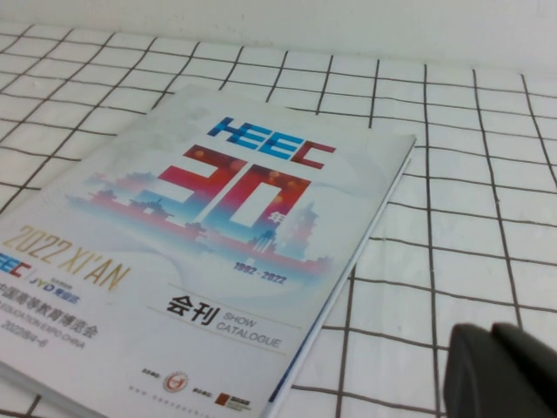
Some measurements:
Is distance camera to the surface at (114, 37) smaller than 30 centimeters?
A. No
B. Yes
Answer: A. No
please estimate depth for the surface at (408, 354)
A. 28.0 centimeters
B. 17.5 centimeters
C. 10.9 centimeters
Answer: A. 28.0 centimeters
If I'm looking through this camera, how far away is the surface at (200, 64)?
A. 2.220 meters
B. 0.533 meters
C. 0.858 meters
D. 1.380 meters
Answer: B. 0.533 meters
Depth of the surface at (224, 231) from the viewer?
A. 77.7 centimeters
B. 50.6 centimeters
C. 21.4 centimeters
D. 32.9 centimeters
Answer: D. 32.9 centimeters
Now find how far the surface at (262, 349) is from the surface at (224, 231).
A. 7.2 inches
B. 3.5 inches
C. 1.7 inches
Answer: B. 3.5 inches
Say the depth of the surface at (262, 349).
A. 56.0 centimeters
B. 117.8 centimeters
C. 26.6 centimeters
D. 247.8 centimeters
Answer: C. 26.6 centimeters
